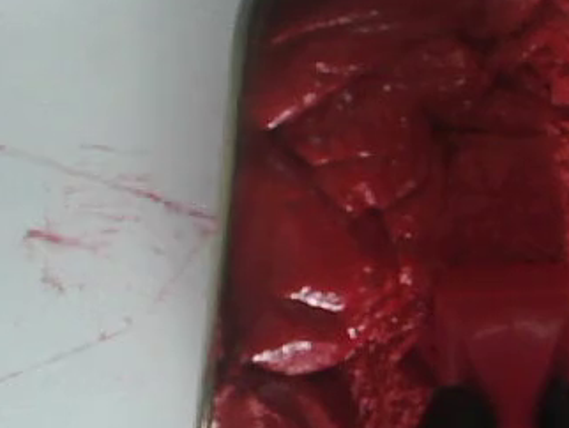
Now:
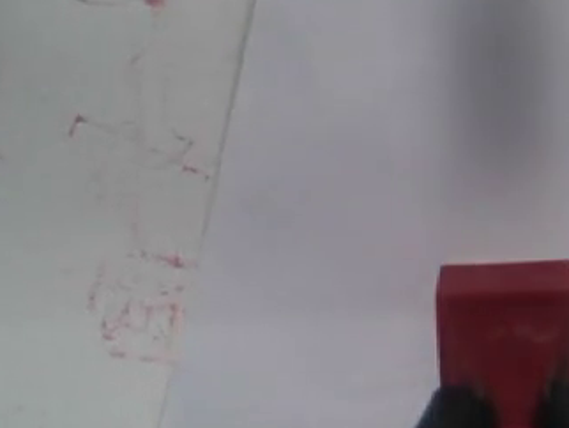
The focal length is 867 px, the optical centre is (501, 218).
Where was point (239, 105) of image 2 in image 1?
out of view
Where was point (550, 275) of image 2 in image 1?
moved
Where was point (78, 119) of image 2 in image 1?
out of view
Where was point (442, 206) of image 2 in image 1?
out of view
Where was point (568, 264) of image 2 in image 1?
moved
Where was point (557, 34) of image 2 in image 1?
out of view
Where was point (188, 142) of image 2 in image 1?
out of view
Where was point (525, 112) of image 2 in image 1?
out of view
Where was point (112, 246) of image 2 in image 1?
out of view
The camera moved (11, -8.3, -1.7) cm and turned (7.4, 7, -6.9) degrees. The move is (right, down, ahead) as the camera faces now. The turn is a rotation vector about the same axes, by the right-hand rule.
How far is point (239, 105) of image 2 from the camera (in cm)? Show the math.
In image 1: out of view, so can't triangulate
Estimated depth: about 16.3 cm
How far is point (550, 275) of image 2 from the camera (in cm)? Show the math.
In image 1: it moved, so can't triangulate
Estimated depth: about 12.6 cm
